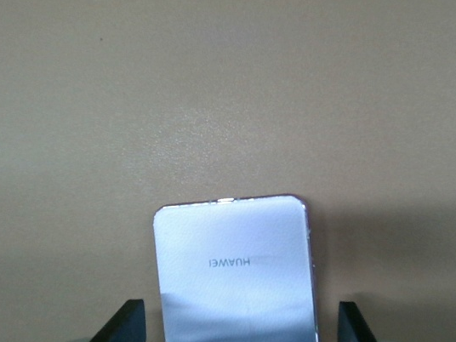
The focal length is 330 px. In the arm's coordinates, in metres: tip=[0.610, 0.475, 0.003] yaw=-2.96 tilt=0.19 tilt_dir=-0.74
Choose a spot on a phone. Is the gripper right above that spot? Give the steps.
Phone: at (236, 282)
Spot straight below the gripper: (245, 310)
Error right in the image ≈ -0.001 m
Error up in the image ≈ 0.015 m
Image right, in the arm's axes = (cos(yaw), sin(yaw)) = (cos(-2.96), sin(-2.96)) = (-0.984, -0.181)
Image up, in the arm's axes = (-sin(yaw), cos(yaw)) = (0.181, -0.984)
Move = error right × image right + error up × image up = -0.001 × (-0.984, -0.181) + 0.015 × (0.181, -0.984) = (0.004, -0.015) m
New position = tip + move = (0.610, 0.475) + (0.004, -0.015) = (0.614, 0.460) m
Length of the move = √(0.004² + (-0.015)²) = 0.016 m
Lined up (within 0.02 m)? 0.016 < 0.02, so yes
